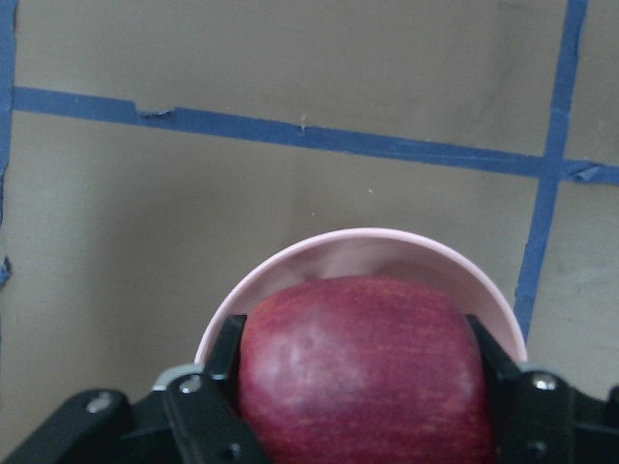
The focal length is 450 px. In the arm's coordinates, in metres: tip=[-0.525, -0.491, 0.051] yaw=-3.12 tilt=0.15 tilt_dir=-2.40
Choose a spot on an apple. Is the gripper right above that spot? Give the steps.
Apple: at (362, 372)
Going straight down, the gripper lands at: (350, 340)
Offset right in the picture ≈ -0.005 m (measured in the arm's xy plane; from this camera angle, the point appears right of the landing spot)
Offset up in the picture ≈ 0.008 m (measured in the arm's xy plane; from this camera angle, the point appears below the landing spot)
Picture right, in the arm's axes = (cos(yaw), sin(yaw)) = (cos(-3.12), sin(-3.12)) = (-1.000, -0.022)
Picture up, in the arm's axes = (-sin(yaw), cos(yaw)) = (0.022, -1.000)
Move = offset right × picture right + offset up × picture up = -0.005 × (-1.000, -0.022) + 0.008 × (0.022, -1.000) = (0.005, -0.008) m
Goal = tip + move = (-0.525, -0.491) + (0.005, -0.008) = (-0.520, -0.499) m
Length of the move = √(0.005² + (-0.008)²) = 0.009 m
Lined up (within 0.02 m)? 0.009 < 0.02, so yes
